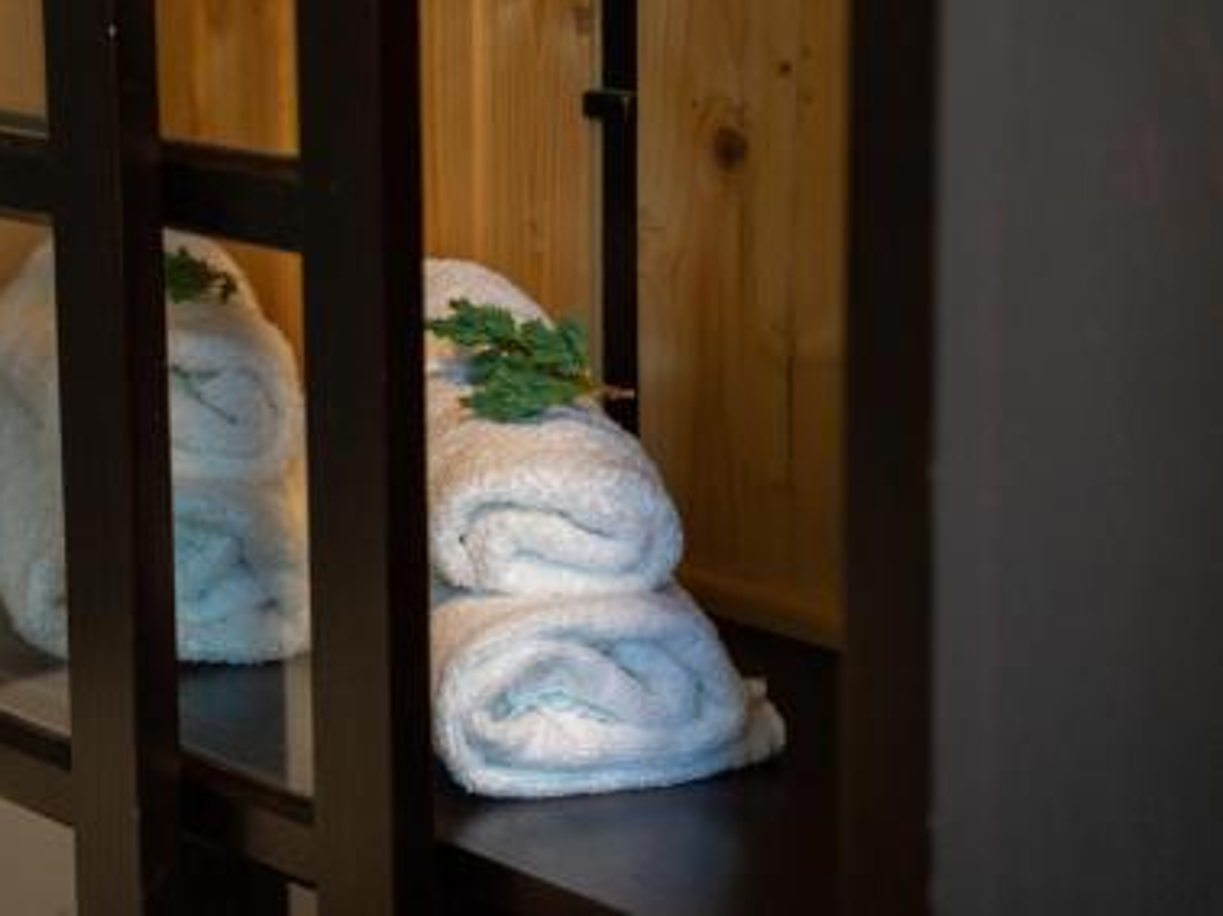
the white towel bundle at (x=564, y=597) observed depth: 218.7 centimetres
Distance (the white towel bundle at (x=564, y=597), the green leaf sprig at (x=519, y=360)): 14.2 centimetres
